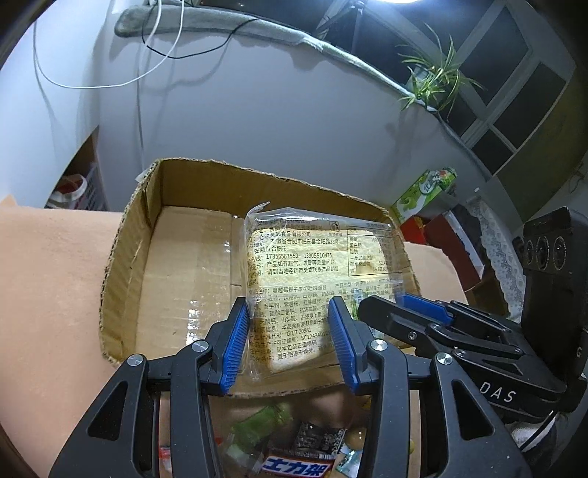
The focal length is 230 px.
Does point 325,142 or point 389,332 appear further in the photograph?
point 325,142

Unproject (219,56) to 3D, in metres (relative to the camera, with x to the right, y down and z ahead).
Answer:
(-0.154, -0.409, 0.350)

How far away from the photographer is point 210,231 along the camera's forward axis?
20.9 centimetres

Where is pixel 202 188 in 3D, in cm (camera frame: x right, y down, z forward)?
(-8.2, -5.1, 19.6)

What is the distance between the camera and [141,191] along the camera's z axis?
0.140 meters

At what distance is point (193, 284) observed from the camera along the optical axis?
17.8cm

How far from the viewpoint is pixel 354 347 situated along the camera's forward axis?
75 millimetres

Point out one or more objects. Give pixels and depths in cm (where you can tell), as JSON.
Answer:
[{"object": "green carton", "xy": [423, 193], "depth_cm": 76.3}, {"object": "potted spider plant", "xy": [436, 79], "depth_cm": 39.3}, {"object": "torn cardboard box", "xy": [121, 257], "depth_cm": 11.9}, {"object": "dark window", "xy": [515, 92]}, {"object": "peach fabric cover", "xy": [52, 279]}, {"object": "lace cloth", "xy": [494, 243]}]

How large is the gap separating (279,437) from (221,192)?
227mm

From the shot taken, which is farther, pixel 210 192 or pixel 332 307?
pixel 210 192

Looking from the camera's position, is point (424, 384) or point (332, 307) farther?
point (332, 307)

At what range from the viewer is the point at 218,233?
0.212 m

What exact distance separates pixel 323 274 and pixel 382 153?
2.248ft

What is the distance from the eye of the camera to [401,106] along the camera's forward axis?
1.655 feet

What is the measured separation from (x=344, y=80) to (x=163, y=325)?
1.966ft

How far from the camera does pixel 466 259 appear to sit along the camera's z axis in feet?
2.084

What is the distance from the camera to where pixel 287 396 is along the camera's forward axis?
0.528 ft

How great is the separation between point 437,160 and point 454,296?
2.003ft
